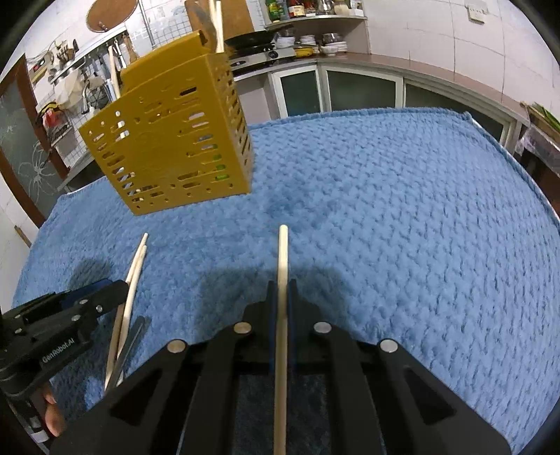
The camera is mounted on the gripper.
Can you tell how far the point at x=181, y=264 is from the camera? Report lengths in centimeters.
15.7cm
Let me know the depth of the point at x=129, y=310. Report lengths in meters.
0.132m
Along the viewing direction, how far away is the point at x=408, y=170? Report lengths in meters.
0.181m
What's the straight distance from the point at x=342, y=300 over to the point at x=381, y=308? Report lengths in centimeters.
2.5cm
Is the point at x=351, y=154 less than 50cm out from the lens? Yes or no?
Yes
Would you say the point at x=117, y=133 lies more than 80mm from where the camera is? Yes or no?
Yes
